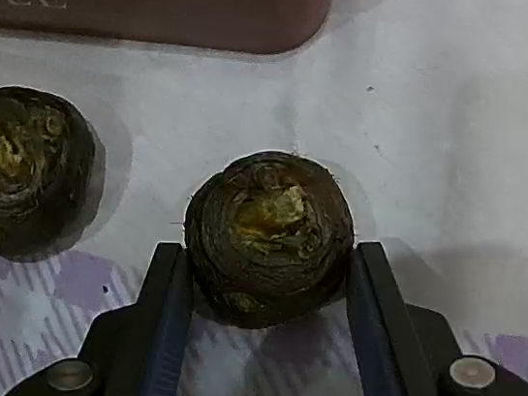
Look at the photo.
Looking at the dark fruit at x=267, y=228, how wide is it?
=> My estimate is 0.032 metres.
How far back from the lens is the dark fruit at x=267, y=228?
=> The camera is 0.110 metres from the dark fruit at x=267, y=228.
